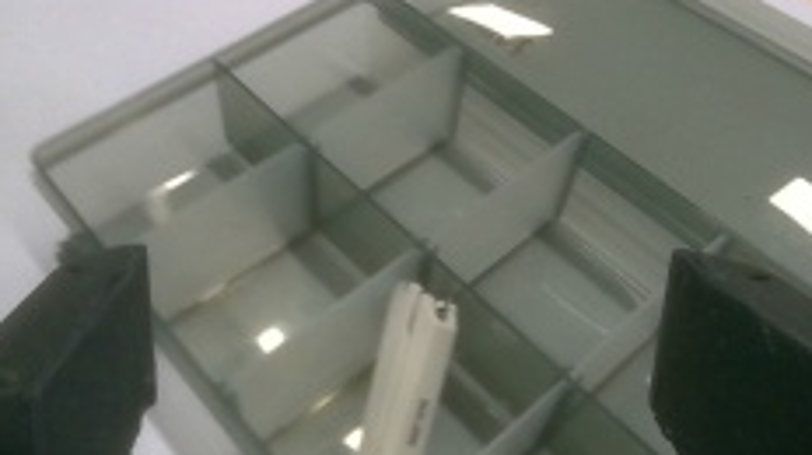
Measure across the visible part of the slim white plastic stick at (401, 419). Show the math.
Actual size ≈ 1.6 cm
Edges: (366, 411), (431, 426)
Apparent size = √((431 − 366)² + (426 − 411)²) = 67 px
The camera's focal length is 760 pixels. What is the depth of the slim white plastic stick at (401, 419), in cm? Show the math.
Depth = focal length × actual size ÷ apparent size = 760 × 1.6 ÷ 67 = 18.1 cm
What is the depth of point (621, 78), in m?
0.291
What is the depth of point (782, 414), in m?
0.076
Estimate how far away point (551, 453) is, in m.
0.202
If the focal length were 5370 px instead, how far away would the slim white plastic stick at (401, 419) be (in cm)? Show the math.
Depth = focal length × actual size ÷ apparent size = 5370 × 1.6 ÷ 67 = 128.2 cm
